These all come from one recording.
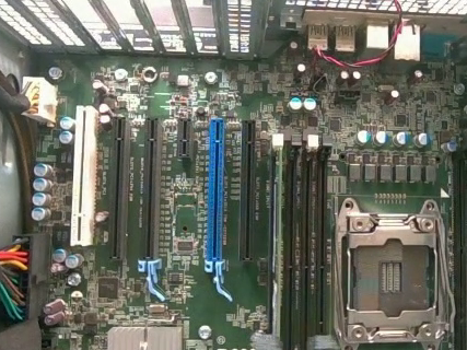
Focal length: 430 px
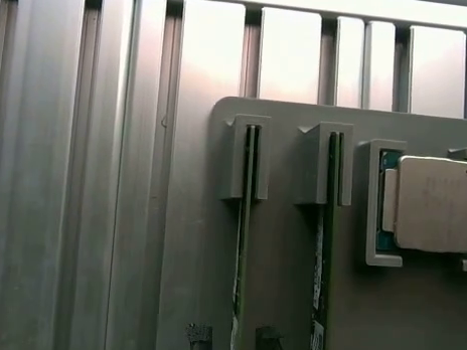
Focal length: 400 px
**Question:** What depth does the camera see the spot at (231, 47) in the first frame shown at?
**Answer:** 27.2 centimetres.

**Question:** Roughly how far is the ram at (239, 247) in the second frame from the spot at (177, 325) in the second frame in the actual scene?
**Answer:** 4.9 centimetres.

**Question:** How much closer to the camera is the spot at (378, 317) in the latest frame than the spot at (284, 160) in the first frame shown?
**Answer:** 9.0 centimetres.

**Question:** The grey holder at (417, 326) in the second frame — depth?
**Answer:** 19.1 centimetres.

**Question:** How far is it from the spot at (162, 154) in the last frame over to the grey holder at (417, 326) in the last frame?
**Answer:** 14.8 centimetres.

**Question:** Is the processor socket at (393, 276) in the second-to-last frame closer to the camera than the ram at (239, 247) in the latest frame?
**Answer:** No.

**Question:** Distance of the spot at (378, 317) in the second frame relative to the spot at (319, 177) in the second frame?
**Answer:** 7.7 centimetres.

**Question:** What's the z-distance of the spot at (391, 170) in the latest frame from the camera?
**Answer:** 18.4 centimetres.

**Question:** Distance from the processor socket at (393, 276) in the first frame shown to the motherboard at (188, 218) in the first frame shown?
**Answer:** 14.0 centimetres.

